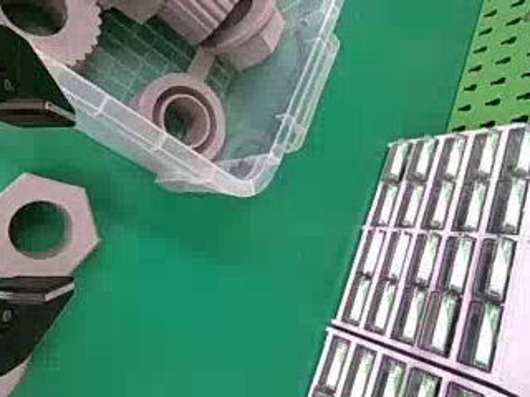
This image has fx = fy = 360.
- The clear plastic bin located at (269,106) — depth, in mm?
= 357
